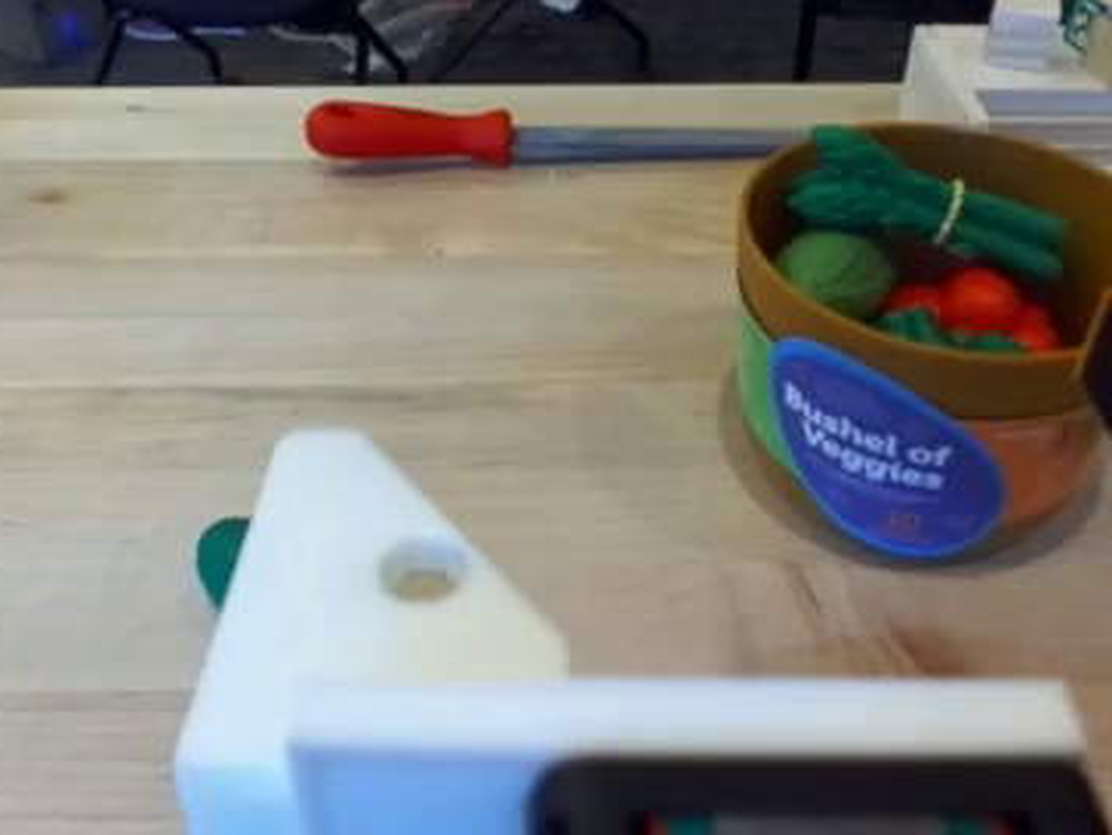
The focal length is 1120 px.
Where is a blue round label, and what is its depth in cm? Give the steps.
Location: (900, 479)
Edge pixels: (770, 390), (988, 535)
Apparent size = √((988 - 770)² + (535 - 390)²) = 262 px
Real size ≈ 8.2 cm
Distance = focal length · real size / apparent size = 1120 · 8.2 / 262 = 35.1 cm
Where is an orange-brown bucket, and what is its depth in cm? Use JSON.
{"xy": [1005, 402], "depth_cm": 31.4}
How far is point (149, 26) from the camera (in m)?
2.702
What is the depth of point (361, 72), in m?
2.136
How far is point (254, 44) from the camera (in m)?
2.619
